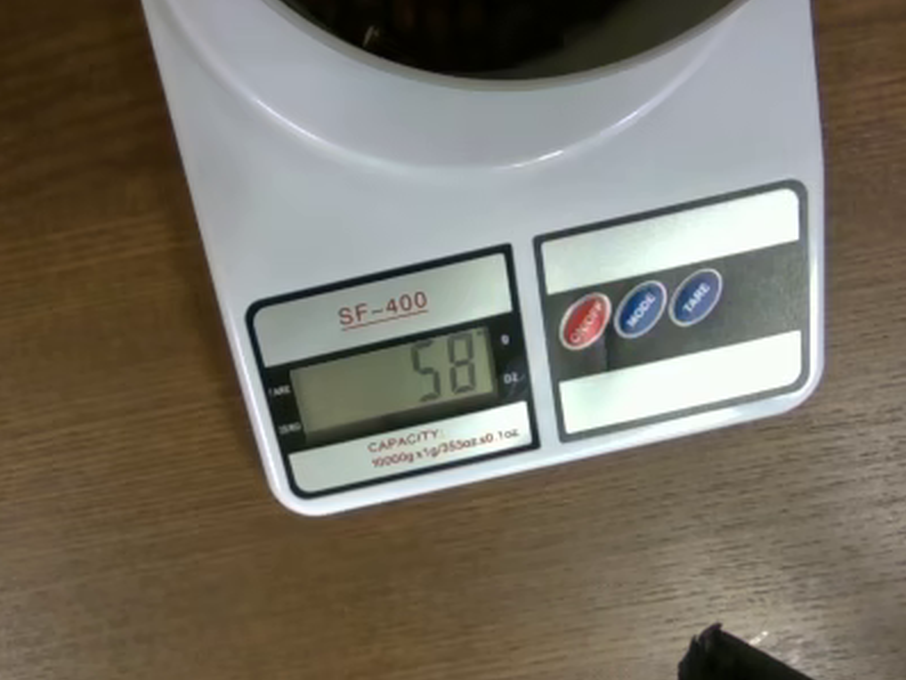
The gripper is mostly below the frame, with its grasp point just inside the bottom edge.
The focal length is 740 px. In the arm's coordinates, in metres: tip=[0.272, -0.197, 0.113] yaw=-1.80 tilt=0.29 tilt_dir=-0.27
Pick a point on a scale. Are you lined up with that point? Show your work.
Scale: pixel (514, 252)
Going straight down, the gripper lands at: (338, 464)
Offset right in the picture ≈ 0.043 m
Offset up in the picture ≈ 0.057 m
Picture right, in the arm's axes = (cos(yaw), sin(yaw)) = (cos(-1.80), sin(-1.80)) = (-0.227, -0.974)
Picture up, in the arm's axes = (-sin(yaw), cos(yaw)) = (0.974, -0.227)
Move = offset right × picture right + offset up × picture up = 0.043 × (-0.227, -0.974) + 0.057 × (0.974, -0.227) = (0.046, -0.055) m
New position = tip + move = (0.272, -0.197) + (0.046, -0.055) = (0.318, -0.252) m
Length of the move = √(0.046² + (-0.055)²) = 0.072 m
Lined up (within 0.02 m)? 0.072 ≥ 0.02, so no
